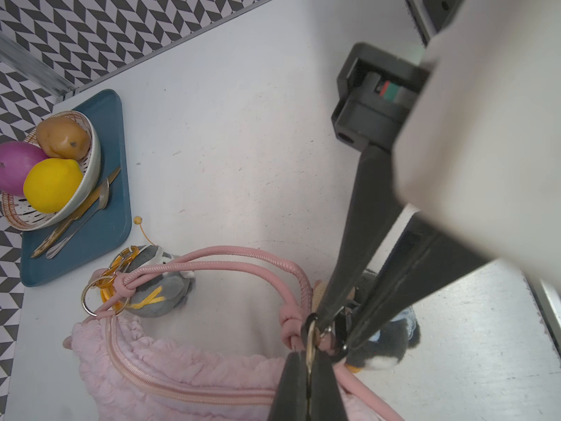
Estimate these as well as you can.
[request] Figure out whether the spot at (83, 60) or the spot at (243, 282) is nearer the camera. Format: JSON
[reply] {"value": "spot at (243, 282)"}
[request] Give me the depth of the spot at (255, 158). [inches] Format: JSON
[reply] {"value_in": 12.6}
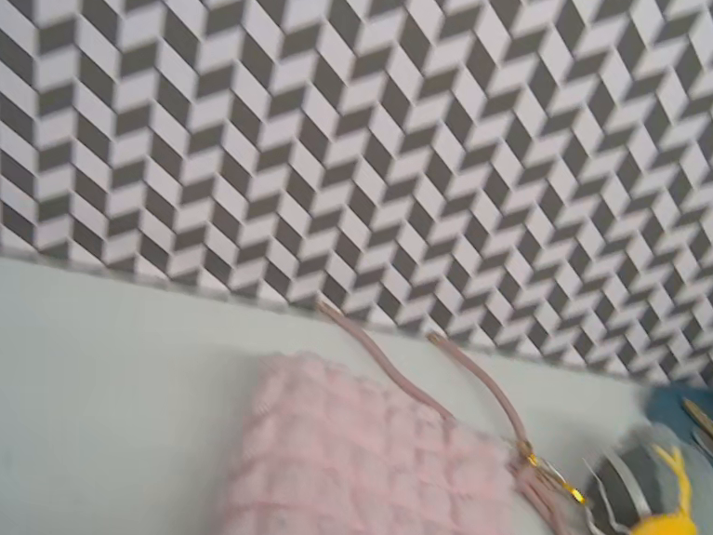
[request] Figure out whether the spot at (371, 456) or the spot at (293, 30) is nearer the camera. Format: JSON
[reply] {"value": "spot at (371, 456)"}
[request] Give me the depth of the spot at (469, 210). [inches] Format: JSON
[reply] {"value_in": 19.6}
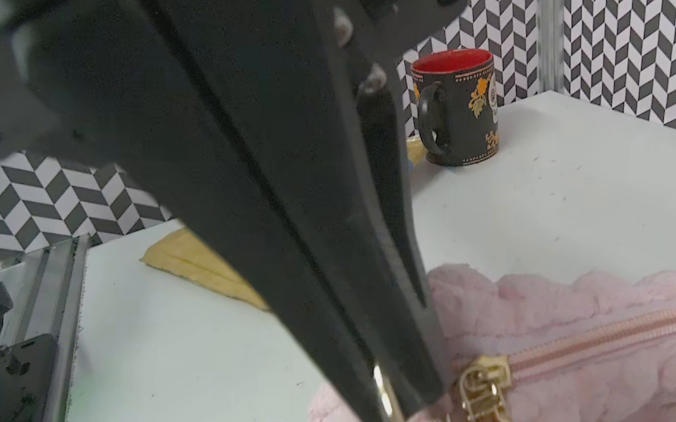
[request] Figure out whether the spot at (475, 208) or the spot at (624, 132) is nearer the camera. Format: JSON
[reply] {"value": "spot at (475, 208)"}
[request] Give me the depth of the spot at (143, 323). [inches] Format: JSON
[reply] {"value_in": 17.7}
